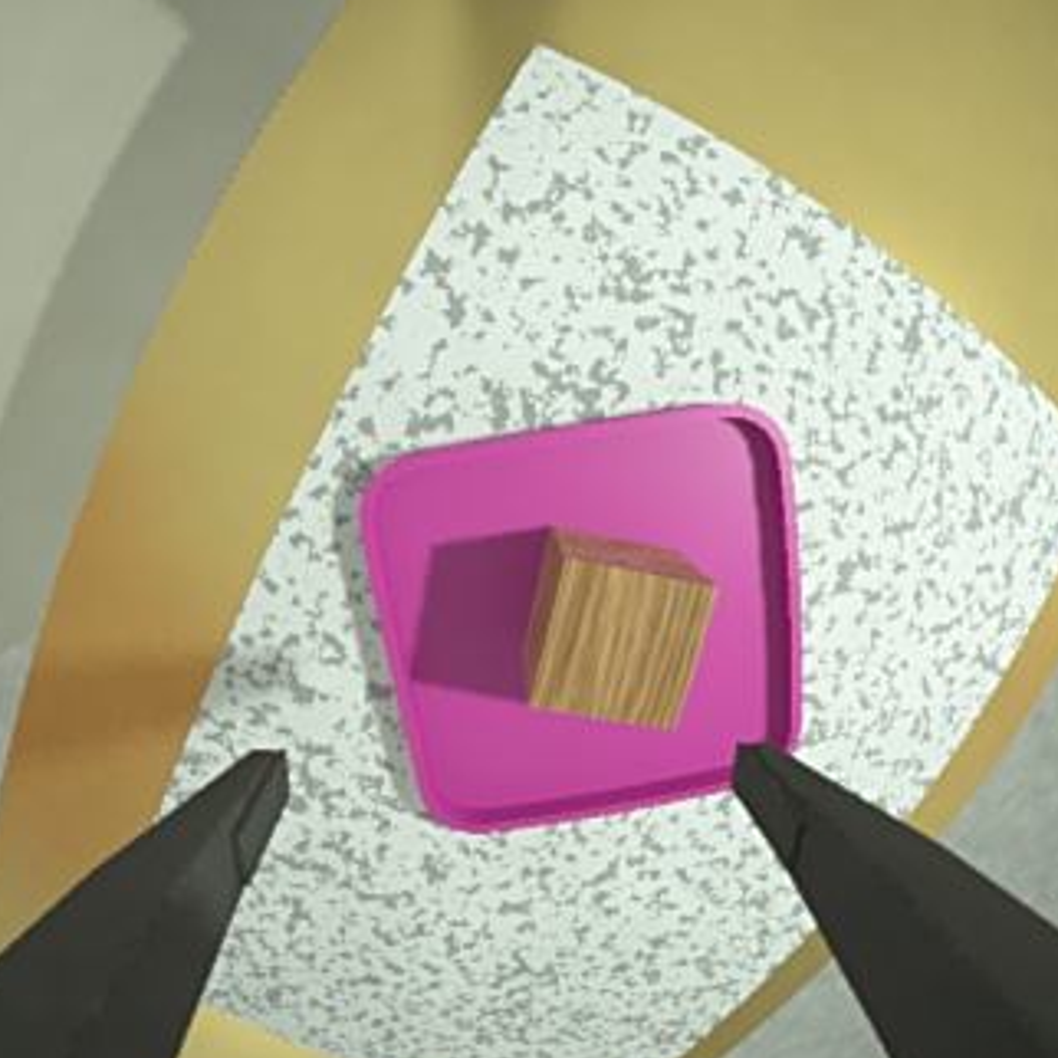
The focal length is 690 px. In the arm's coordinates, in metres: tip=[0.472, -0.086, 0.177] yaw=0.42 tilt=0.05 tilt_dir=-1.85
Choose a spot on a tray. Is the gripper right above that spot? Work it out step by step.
Tray: at (484, 586)
Spot straight below the gripper: (504, 587)
Gap right in the image: about -0.009 m
Gap up in the image: about 0.001 m
Image right, in the arm's axes = (cos(yaw), sin(yaw)) = (cos(0.42), sin(0.42)) = (0.913, 0.408)
Image up, in the arm's axes = (-sin(yaw), cos(yaw)) = (-0.408, 0.913)
Move = gap right * image right + gap up * image up = -0.009 * (0.913, 0.408) + 0.001 * (-0.408, 0.913) = (-0.009, -0.003) m
New position = tip + move = (0.472, -0.086) + (-0.009, -0.003) = (0.463, -0.089) m
Distance to move = sqrt((-0.009)^2 + (-0.003)^2) = 0.009 m
Lined up (within 0.02 m)? 0.009 < 0.02, so yes
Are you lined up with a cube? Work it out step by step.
Cube: at (616, 629)
Spot straight below the gripper: (504, 587)
Gap right in the image: about 0.041 m
Gap up in the image: about 0.001 m
Image right, in the arm's axes = (cos(yaw), sin(yaw)) = (cos(0.42), sin(0.42)) = (0.913, 0.408)
Image up, in the arm's axes = (-sin(yaw), cos(yaw)) = (-0.408, 0.913)
Move = gap right * image right + gap up * image up = 0.041 * (0.913, 0.408) + 0.001 * (-0.408, 0.913) = (0.037, 0.018) m
New position = tip + move = (0.472, -0.086) + (0.037, 0.018) = (0.509, -0.068) m
Distance to move = sqrt(0.037^2 + 0.018^2) = 0.041 m
Lined up (within 0.02 m)? 0.041 >= 0.02, so no
